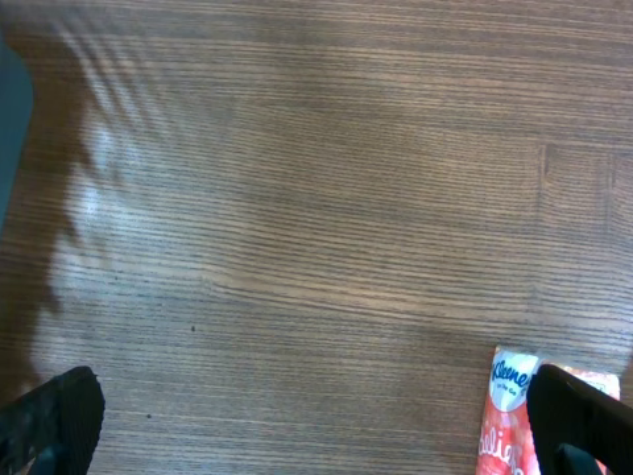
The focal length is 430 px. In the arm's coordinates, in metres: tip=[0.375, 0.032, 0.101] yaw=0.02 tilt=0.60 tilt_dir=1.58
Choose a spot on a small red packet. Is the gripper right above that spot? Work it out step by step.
Small red packet: pixel (505, 447)
Spot straight below the gripper: (314, 342)
Error right in the image ≈ 0.078 m
Error up in the image ≈ -0.040 m
Image right, in the arm's axes = (cos(yaw), sin(yaw)) = (cos(0.02), sin(0.02)) = (1.000, 0.020)
Image up, in the arm's axes = (-sin(yaw), cos(yaw)) = (-0.020, 1.000)
Move = error right × image right + error up × image up = 0.078 × (1.000, 0.020) + (-0.040) × (-0.020, 1.000) = (0.079, -0.038) m
Goal = tip + move = (0.375, 0.032) + (0.079, -0.038) = (0.454, -0.006) m
Length of the move = √(0.079² + (-0.038)²) = 0.088 m
Lined up (within 0.02 m)? 0.088 ≥ 0.02, so no
